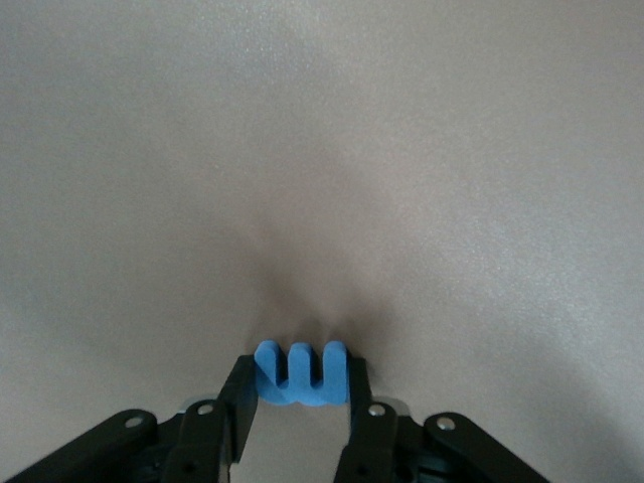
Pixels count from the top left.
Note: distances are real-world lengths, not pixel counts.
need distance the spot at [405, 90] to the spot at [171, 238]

roughly 4.0 in

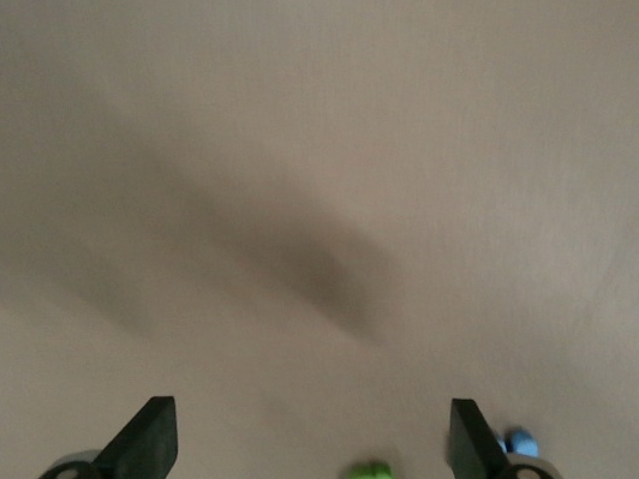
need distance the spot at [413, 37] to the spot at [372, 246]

roughly 3.1 in

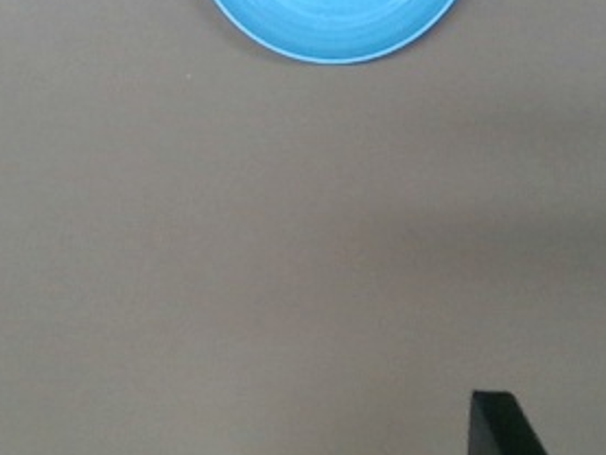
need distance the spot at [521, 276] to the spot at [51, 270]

roughly 14.0 in

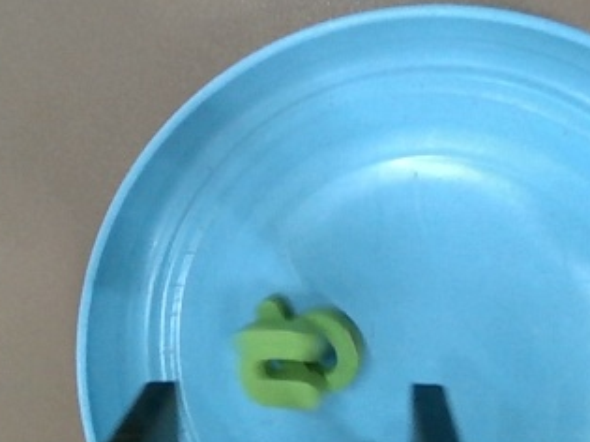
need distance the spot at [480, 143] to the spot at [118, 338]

roughly 4.7 in

